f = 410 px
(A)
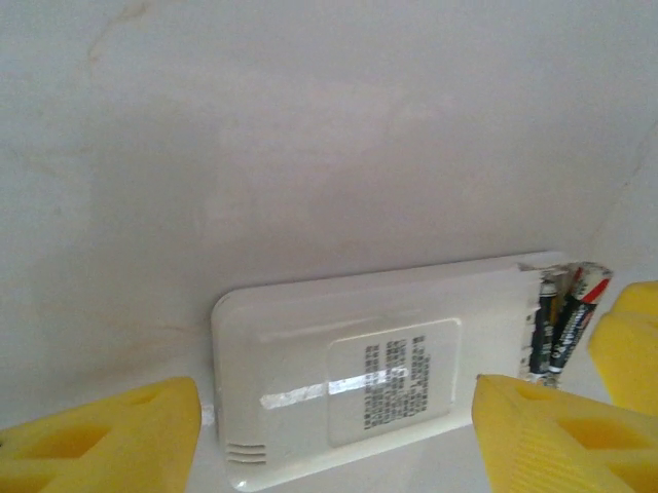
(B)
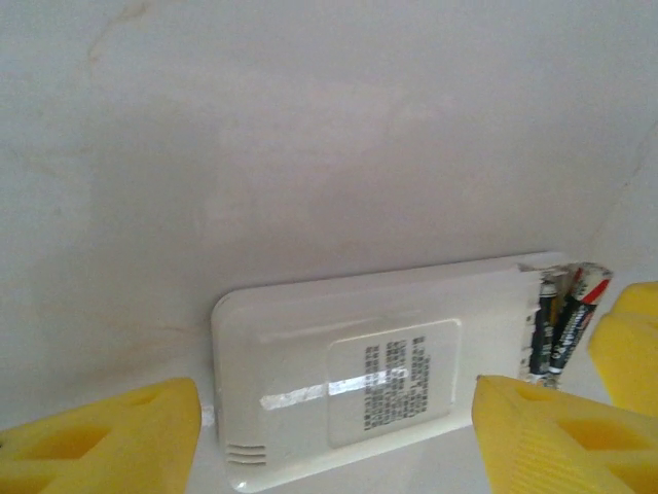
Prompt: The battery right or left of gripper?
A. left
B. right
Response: B.

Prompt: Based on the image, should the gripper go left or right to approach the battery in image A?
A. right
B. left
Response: A.

